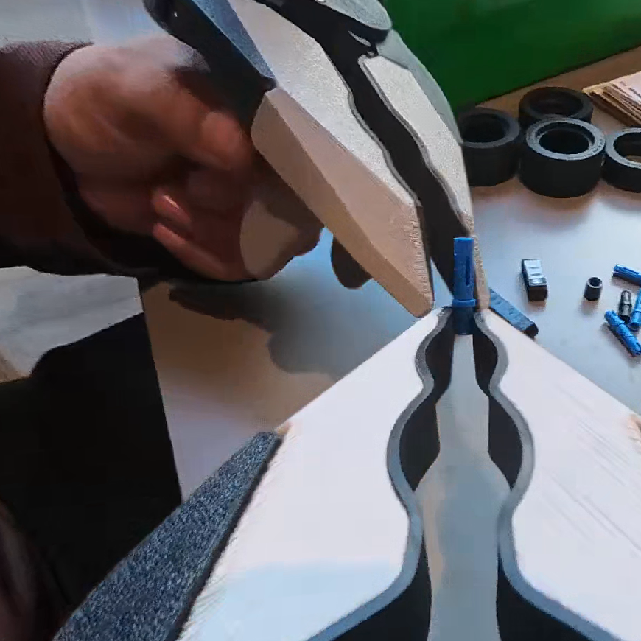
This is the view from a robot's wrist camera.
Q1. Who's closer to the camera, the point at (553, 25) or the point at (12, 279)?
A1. point at (553, 25)

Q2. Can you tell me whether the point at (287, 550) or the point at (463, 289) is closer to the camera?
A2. point at (287, 550)

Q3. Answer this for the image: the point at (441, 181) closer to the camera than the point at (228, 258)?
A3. Yes

